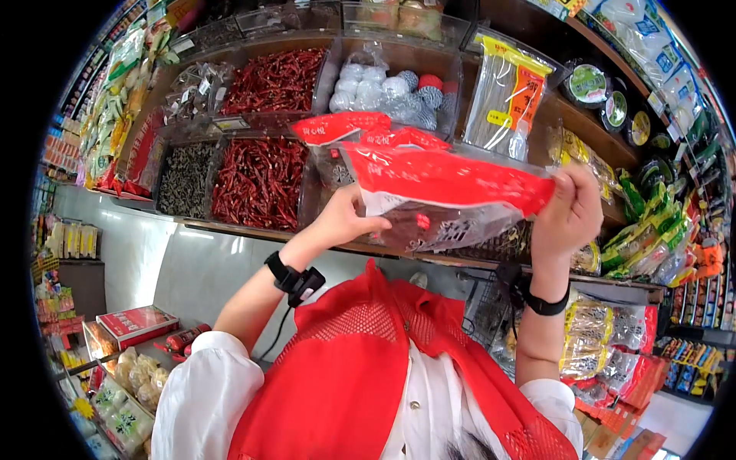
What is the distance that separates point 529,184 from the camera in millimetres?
166

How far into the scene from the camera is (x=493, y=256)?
74.0 cm

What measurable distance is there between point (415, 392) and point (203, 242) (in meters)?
1.74

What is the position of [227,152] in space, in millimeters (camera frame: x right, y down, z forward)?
(-482, -279, 537)

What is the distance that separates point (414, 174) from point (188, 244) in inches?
75.07

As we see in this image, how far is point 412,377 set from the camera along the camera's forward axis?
0.22 m

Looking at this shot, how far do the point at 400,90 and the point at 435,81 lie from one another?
0.402ft

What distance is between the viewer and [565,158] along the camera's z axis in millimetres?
578

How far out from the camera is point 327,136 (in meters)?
0.45

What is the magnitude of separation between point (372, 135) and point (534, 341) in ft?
1.53

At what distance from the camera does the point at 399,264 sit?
1.42 m

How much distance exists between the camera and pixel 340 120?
1.368ft

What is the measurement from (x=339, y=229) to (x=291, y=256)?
0.253ft

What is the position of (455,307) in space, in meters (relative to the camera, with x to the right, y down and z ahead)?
(0.146, 0.136, 0.504)

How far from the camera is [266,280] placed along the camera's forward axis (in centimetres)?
28.7

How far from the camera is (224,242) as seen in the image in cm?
129.1

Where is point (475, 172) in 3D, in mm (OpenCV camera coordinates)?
(68, -59, 173)

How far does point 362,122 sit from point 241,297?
1.275 feet
